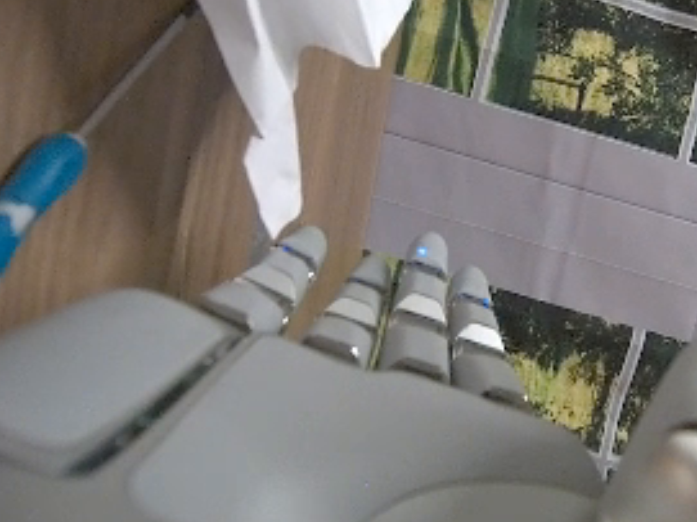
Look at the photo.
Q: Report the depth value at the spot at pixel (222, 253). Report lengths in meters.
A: 0.261 meters
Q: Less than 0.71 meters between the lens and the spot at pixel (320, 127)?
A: Yes
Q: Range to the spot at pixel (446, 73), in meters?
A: 0.515 meters
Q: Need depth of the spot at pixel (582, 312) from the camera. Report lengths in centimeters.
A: 50.6 centimeters
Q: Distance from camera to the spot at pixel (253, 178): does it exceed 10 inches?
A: No
